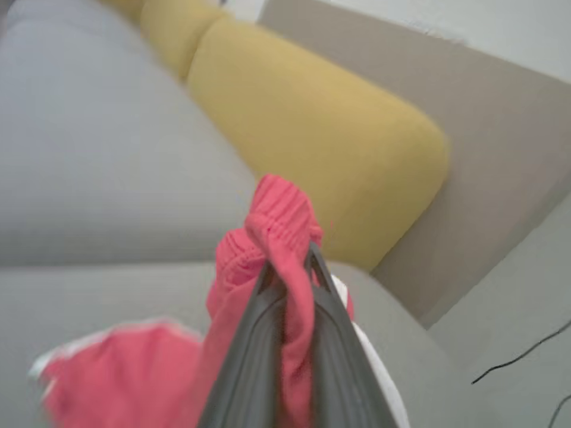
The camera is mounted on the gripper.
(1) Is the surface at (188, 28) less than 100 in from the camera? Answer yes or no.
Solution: Yes.
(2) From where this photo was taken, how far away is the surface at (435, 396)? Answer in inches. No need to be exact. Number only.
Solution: 16
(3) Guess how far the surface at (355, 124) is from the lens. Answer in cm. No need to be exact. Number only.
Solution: 62
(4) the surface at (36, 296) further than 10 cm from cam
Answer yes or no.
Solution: Yes.
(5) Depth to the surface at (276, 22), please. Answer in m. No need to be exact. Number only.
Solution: 1.29
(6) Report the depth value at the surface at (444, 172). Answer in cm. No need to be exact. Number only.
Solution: 74
